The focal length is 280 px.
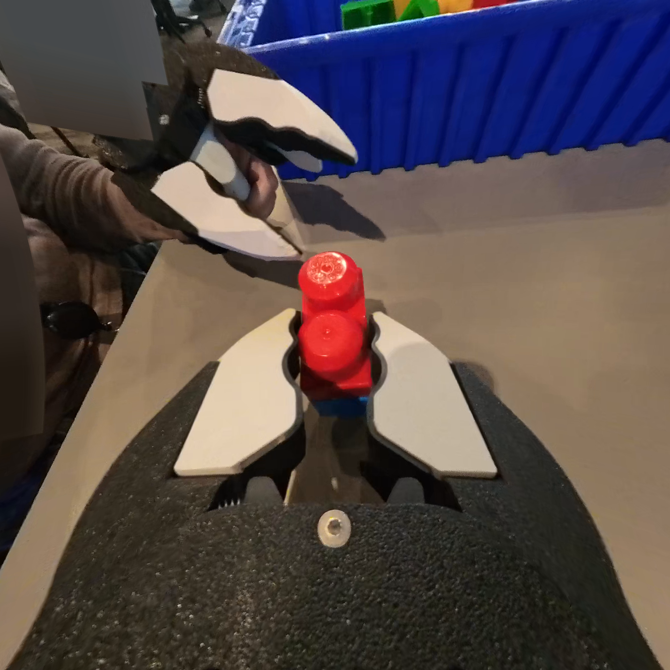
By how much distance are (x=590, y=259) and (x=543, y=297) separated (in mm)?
50

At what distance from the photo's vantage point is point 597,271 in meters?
0.195

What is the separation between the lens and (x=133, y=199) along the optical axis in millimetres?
160

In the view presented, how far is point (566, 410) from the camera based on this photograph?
0.157 meters

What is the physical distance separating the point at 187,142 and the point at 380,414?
0.627 ft

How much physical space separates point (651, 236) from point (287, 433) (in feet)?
0.955

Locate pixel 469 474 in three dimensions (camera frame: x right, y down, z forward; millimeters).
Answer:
(29, 30, 61)

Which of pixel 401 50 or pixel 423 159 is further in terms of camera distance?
pixel 423 159

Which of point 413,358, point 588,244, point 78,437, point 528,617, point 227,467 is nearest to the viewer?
point 528,617

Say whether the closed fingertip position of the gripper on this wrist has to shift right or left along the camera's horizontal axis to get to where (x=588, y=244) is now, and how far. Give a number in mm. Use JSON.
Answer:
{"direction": "right", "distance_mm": 187}

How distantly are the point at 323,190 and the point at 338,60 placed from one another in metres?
0.093

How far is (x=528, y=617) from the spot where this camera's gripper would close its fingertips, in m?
0.118

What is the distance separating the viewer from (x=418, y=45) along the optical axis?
0.604 feet

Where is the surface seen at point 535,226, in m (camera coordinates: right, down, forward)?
(0.157, -0.085, 0.220)

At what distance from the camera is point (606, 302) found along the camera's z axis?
184mm

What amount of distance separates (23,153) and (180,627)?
387mm

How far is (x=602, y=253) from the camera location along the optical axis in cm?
20.2

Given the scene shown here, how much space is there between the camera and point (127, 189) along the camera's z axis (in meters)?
0.162

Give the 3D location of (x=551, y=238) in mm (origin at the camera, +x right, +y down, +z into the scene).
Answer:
(164, -73, 213)

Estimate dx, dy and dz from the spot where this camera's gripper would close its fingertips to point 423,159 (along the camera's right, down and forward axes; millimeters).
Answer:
(84, -156, 122)

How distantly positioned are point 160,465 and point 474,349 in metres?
0.175

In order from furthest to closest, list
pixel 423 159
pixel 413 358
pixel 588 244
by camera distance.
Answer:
pixel 423 159 → pixel 588 244 → pixel 413 358

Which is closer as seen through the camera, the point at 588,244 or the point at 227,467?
the point at 227,467

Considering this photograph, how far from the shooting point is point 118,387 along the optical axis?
7.76 inches

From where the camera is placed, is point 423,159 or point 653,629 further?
point 423,159

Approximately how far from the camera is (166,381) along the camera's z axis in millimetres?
195

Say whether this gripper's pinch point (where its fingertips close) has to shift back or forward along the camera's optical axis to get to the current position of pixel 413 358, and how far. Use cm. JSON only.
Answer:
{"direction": "back", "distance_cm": 4.9}
